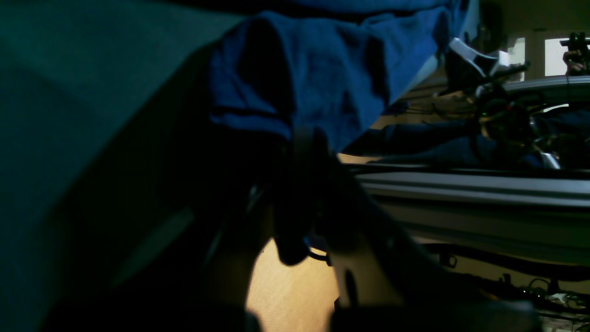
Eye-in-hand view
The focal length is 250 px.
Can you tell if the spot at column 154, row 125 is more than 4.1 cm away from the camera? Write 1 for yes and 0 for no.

1

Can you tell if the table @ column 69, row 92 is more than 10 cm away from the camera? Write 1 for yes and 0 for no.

0

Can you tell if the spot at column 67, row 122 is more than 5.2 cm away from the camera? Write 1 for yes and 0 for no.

1

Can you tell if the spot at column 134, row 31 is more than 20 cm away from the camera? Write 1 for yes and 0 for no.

0

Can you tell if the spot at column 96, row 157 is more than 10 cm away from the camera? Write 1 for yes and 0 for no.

0

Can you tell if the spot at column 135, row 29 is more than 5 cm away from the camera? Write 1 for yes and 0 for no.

1

